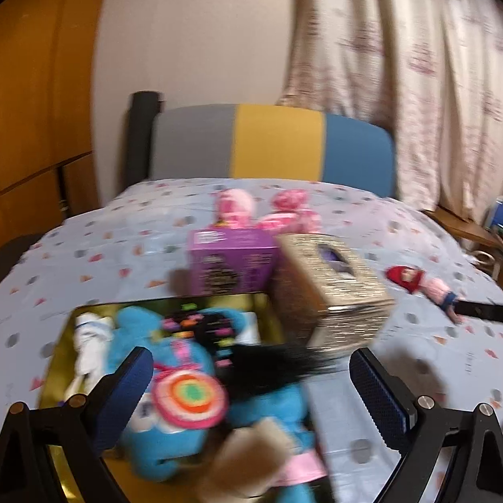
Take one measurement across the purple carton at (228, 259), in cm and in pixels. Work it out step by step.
Real size ≈ 11.5 cm
Endpoints: (190, 262), (275, 257)
Size in the image = √((275 - 190)² + (262 - 257)²) = 85 px
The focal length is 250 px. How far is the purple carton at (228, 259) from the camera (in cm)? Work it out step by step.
Distance = focal length × real size / size in the image = 250 × 11.5 / 85 = 33.8 cm
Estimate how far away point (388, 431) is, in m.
0.066
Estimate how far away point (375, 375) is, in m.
0.084
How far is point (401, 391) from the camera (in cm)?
7.1
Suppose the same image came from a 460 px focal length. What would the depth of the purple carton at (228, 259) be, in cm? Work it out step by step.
Distance = focal length × real size / size in the image = 460 × 11.5 / 85 = 62.2 cm
